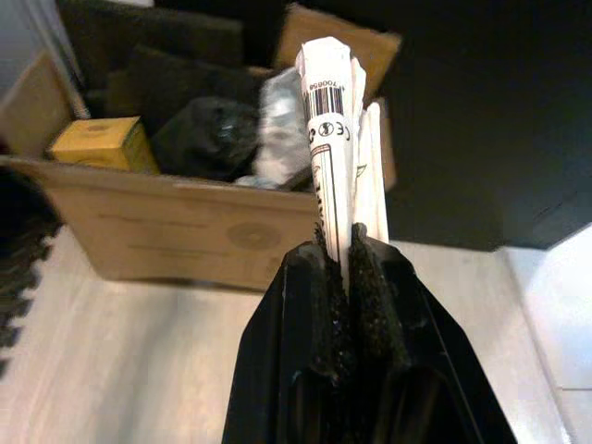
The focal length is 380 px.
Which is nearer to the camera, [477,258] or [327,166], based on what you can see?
[327,166]

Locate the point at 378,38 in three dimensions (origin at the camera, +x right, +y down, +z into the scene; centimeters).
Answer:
(11.5, -25.0, 51.7)

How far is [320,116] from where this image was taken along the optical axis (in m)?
0.107

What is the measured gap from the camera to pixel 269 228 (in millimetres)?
582

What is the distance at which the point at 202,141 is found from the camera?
559 millimetres

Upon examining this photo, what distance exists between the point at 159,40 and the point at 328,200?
524 mm

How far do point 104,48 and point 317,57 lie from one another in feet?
1.741

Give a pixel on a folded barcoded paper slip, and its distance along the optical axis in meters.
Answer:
[332, 102], 0.108 meters

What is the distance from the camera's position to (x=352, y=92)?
4.57 inches

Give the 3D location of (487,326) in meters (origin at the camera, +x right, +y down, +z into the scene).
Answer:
(0.440, 0.249, 0.854)

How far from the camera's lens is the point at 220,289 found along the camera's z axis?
780mm

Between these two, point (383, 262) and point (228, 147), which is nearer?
point (383, 262)

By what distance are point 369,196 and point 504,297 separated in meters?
0.945

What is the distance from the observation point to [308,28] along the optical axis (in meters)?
0.510

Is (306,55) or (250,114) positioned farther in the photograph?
(250,114)

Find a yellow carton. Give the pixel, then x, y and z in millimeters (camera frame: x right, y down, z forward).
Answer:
(97, 143), at (-279, -104, 521)

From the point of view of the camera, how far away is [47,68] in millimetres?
512

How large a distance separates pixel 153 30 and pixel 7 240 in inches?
22.15

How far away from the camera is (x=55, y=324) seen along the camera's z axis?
69.2 centimetres
